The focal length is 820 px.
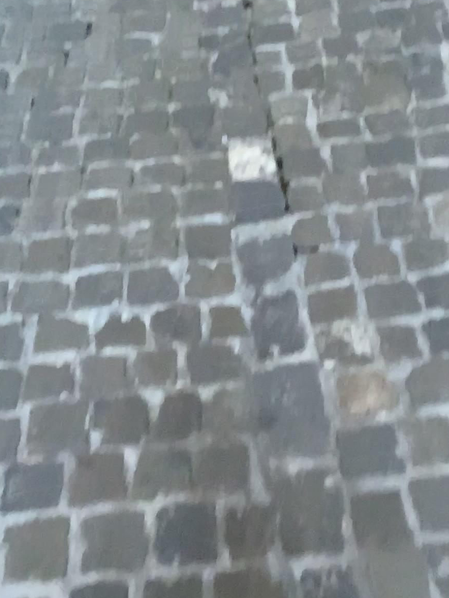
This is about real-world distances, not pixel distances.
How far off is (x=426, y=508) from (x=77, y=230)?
0.92 m

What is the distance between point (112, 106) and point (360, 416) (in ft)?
3.49

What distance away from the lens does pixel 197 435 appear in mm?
1369

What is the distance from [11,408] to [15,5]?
1.41 m

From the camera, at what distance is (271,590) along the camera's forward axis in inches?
46.5

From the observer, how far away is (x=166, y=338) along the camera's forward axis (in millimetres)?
1514

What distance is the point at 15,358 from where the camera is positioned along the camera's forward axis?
151 cm

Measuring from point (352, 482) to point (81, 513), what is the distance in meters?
0.43

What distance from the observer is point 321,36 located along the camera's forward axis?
6.98 ft

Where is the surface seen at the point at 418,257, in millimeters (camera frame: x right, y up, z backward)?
(378, 81, -1569)

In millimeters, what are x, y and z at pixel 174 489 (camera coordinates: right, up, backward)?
(-79, -305, -1307)

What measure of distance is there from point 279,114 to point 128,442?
36.6 inches

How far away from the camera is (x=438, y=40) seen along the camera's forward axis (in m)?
2.04

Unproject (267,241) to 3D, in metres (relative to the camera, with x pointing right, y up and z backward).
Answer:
(0.09, 0.12, -1.66)

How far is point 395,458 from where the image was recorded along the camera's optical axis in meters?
1.30

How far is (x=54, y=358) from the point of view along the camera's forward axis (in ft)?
4.92

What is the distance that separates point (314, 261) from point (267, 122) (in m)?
0.47

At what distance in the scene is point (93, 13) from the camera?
2.32 metres
